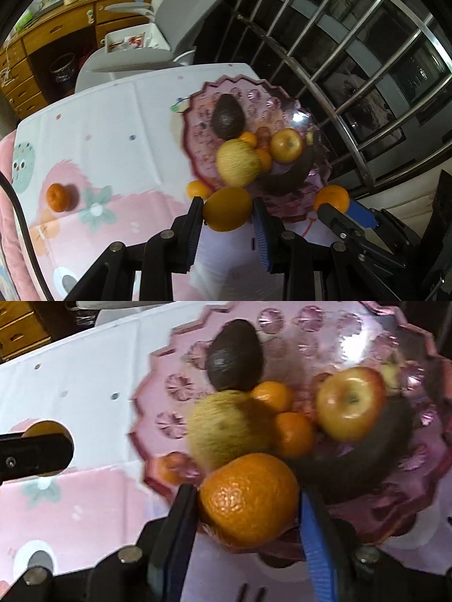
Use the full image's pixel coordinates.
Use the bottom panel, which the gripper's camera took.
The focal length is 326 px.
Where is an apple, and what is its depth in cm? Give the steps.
Pixel: (350, 404)
Edge pixels: (331, 437), (366, 367)
Size in pixels = √((366 − 331)² + (437 − 367)²) = 78 px
Actual size ≈ 6.3 cm
Depth = focal length × actual size ÷ size in pixels = 326 × 6.3 ÷ 78 = 26.3 cm
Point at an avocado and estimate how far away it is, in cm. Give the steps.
Pixel: (234, 360)
Edge pixels: (204, 355), (264, 355)
Size in pixels = 264 − 204 = 60 px
Actual size ≈ 5.4 cm
Depth = focal length × actual size ÷ size in pixels = 326 × 5.4 ÷ 60 = 29.3 cm
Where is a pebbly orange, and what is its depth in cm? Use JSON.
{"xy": [249, 497], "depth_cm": 11.0}
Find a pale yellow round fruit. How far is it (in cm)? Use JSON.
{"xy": [226, 433], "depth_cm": 22.9}
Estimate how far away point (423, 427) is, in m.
0.236
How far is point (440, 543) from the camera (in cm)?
22.0
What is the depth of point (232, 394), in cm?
25.2
